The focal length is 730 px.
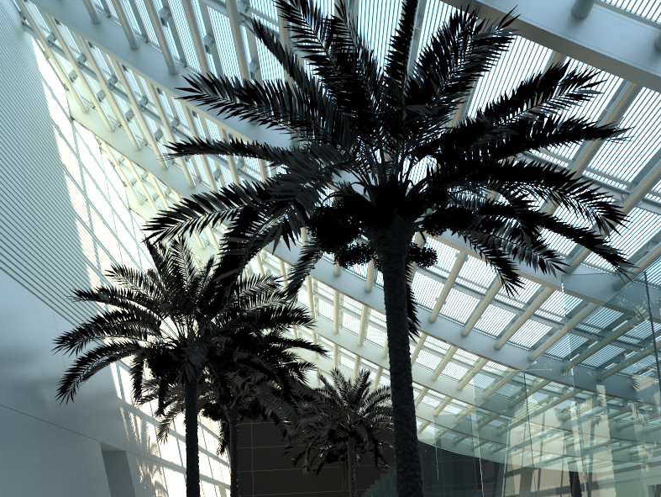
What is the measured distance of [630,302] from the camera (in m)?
4.32

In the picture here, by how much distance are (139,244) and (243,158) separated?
11155 millimetres

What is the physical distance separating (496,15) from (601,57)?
1231 mm

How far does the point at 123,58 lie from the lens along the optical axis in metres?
15.5

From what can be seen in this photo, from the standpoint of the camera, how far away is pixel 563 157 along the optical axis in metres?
11.4

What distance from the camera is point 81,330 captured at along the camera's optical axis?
40.3 feet

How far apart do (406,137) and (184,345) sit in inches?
270

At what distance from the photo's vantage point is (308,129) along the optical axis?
7590 millimetres

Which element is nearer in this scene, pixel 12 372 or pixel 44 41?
pixel 12 372

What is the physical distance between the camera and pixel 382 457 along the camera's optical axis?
33867 millimetres

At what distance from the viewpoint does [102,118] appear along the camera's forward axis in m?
21.2

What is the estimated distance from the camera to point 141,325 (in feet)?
47.1

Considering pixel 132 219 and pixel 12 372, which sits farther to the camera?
pixel 132 219

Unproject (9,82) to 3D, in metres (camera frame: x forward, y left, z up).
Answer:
(16.56, 6.78, 3.42)

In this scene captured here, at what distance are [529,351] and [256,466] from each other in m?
20.9

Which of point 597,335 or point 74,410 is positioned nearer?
point 597,335

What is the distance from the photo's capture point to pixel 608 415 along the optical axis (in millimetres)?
4069

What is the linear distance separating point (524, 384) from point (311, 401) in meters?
13.0

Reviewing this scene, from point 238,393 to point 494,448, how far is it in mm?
11942

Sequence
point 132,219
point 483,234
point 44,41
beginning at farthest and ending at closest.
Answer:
point 132,219 > point 44,41 > point 483,234

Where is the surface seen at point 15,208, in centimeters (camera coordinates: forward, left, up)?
(1417, 587, 71)

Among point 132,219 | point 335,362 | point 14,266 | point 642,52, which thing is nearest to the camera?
point 642,52

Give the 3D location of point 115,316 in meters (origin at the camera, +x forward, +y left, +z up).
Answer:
(13.54, 3.94, -1.25)
